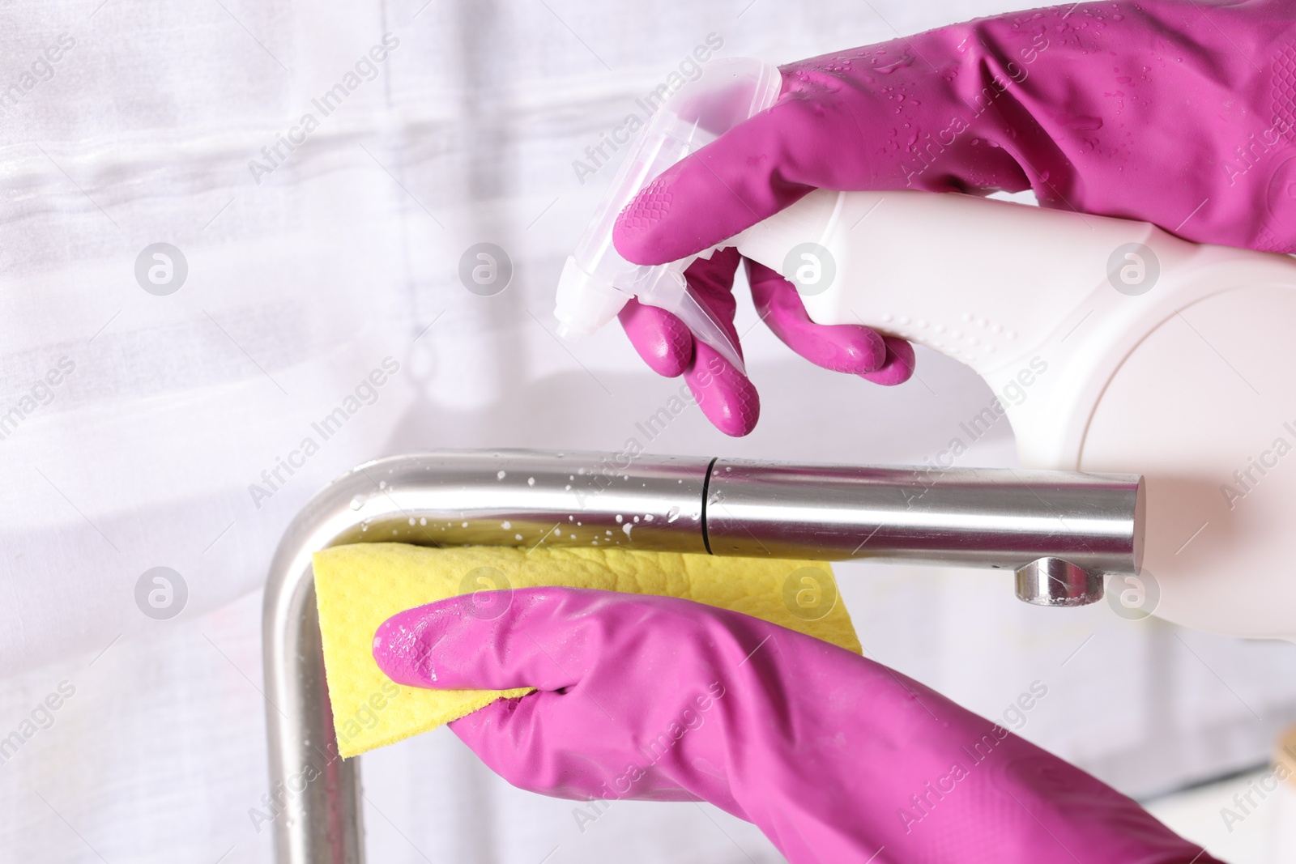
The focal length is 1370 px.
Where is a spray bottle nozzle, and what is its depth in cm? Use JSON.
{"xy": [641, 164], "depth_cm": 38.2}
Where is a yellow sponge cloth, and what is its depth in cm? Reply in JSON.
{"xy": [471, 570], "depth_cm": 38.5}
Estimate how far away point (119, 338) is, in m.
0.468
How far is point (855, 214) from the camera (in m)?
0.369
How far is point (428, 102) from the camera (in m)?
0.495
